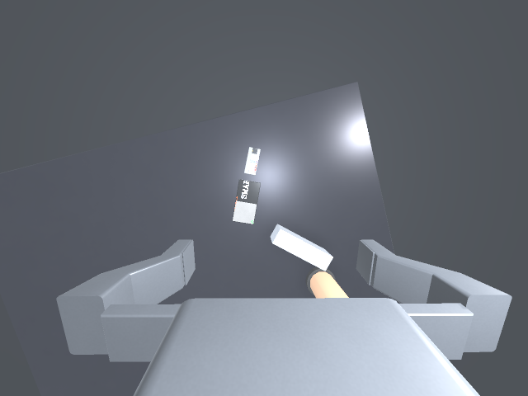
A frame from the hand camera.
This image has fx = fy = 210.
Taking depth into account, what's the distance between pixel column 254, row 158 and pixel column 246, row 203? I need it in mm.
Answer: 246
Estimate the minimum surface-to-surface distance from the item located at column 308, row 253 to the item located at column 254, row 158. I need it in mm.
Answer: 161
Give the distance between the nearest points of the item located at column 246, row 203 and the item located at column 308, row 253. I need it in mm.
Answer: 88
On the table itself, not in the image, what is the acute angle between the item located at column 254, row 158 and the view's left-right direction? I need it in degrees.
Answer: 78
